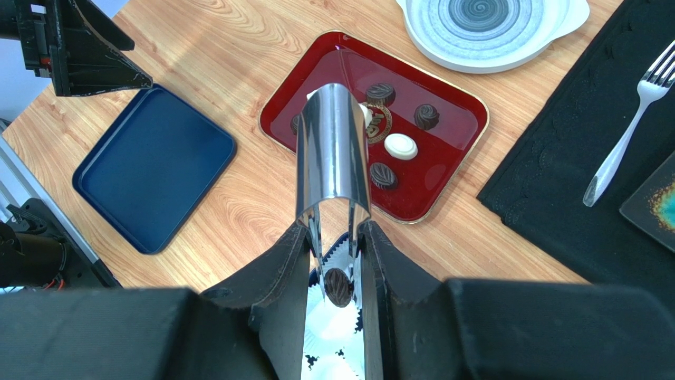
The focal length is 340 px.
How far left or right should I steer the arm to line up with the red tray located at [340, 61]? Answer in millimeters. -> 10 mm right
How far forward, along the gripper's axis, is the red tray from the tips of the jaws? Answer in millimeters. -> 326 mm
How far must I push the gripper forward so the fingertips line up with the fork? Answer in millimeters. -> 229 mm
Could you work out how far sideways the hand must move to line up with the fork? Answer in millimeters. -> 338 mm right
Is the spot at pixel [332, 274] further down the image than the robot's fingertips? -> yes
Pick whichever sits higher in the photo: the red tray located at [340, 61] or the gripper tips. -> the red tray located at [340, 61]
